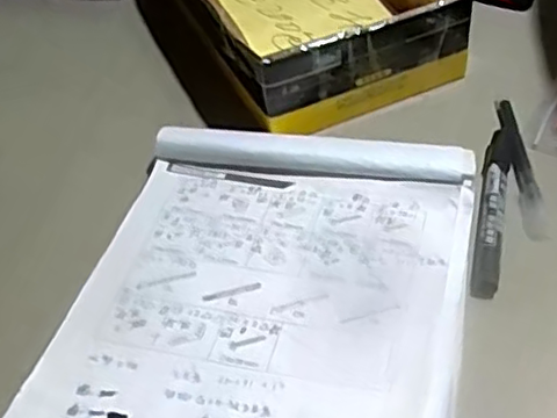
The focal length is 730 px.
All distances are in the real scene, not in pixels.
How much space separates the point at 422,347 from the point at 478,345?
31 millimetres

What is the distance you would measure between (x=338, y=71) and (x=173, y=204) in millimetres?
147

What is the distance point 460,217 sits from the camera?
453 mm

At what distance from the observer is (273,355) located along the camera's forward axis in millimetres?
405

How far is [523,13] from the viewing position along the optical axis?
2.032 feet

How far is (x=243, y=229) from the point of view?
0.467 metres

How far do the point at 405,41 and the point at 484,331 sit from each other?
0.220 meters

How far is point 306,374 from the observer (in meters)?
0.394

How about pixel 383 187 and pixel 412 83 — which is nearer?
pixel 383 187

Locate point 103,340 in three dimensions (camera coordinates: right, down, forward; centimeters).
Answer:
(-9.8, 7.4, 42.5)

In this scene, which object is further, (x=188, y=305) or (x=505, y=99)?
(x=505, y=99)

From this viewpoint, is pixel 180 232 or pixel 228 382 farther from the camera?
pixel 180 232

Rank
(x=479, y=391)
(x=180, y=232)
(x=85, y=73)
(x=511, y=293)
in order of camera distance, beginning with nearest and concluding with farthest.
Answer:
(x=479, y=391)
(x=511, y=293)
(x=180, y=232)
(x=85, y=73)

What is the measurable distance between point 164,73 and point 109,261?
20.9 cm

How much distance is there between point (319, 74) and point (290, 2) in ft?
0.498

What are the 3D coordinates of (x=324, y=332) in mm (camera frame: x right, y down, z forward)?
(26, 70, 413)

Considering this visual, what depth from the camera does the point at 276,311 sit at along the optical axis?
42.4 cm

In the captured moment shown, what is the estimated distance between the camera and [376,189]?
477 millimetres

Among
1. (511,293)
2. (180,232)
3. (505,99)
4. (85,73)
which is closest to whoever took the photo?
(511,293)

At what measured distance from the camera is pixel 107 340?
1.393 ft

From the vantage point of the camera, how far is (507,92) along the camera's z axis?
54.1 cm

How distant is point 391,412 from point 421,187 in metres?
0.157

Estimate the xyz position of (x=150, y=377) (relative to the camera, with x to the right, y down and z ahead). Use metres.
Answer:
(-0.069, 0.091, 0.405)
